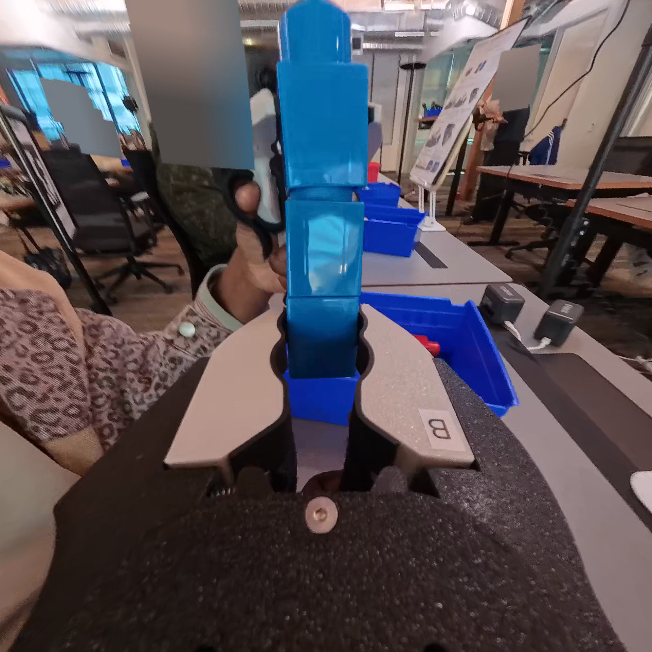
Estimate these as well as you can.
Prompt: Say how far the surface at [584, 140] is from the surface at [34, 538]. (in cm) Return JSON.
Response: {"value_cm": 673.3}

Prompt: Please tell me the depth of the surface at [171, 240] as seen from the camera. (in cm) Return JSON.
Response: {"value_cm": 329.1}

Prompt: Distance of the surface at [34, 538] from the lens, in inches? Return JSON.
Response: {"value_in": 8.6}

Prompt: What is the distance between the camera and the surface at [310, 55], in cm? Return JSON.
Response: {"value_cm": 9.1}

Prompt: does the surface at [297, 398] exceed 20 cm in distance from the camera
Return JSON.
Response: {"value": true}

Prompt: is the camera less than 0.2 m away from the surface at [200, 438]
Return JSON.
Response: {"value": true}

